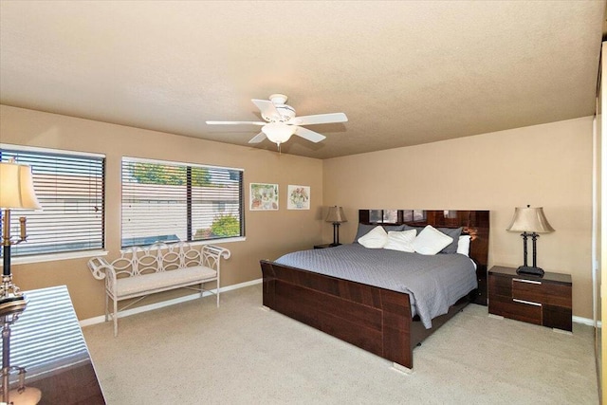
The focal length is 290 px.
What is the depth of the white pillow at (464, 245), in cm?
425.8
